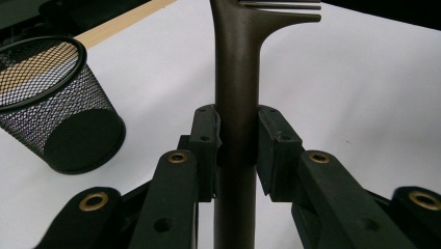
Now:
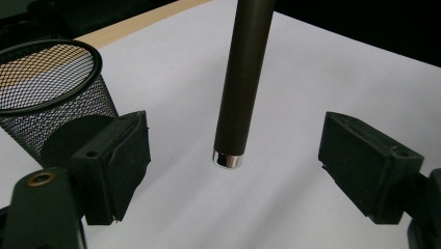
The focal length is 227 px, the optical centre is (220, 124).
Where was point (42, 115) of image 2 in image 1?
[34, 110]
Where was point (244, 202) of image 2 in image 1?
hidden
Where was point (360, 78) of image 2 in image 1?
[366, 53]
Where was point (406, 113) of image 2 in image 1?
[416, 87]
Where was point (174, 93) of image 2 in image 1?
[171, 82]
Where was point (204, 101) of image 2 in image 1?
[201, 87]
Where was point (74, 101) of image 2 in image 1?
[64, 93]
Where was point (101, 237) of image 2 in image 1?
hidden
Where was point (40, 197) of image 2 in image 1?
on the gripper
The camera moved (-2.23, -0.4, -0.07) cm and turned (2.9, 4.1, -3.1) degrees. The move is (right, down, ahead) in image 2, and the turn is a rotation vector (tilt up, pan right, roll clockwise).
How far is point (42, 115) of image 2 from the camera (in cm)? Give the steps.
In image 1: (34, 110)
Lens distortion: small
With the camera's turn undone = (34, 110) rotated by (-2.9, -4.1, 3.1) degrees = (7, 110)
Disparity in x = 7 - 42 = -35 px
Pixels from centre = 7 - 220 = -213 px
Depth = (focal length × move right - pixels from centre × move ahead) / disparity = (227 × (-2.23) - (-213) × (-0.07)) / (-35) = (-506.21 - 14.91) / (-35) = -521.12 / (-35) = 14.9 cm
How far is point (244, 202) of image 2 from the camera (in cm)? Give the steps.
In image 1: hidden, so can't triangulate
Estimated depth ≈ 20.7 cm
